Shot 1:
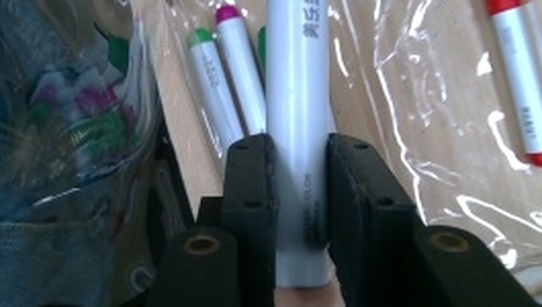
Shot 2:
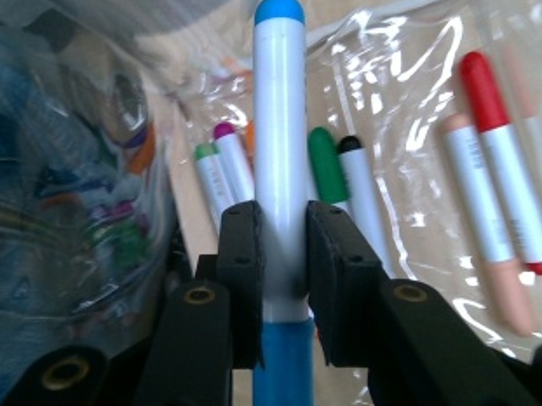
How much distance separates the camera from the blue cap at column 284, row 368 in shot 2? 101 millimetres
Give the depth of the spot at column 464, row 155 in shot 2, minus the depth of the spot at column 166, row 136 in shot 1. -44 millimetres
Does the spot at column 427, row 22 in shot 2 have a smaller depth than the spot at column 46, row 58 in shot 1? yes
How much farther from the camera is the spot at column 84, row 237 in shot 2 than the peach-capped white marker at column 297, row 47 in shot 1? 139 millimetres
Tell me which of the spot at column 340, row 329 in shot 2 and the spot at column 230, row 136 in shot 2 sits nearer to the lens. the spot at column 340, row 329 in shot 2
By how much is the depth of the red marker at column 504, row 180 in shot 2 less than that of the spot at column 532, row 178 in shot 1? 38 millimetres
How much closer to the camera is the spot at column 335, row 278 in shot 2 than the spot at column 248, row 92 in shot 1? 169 millimetres
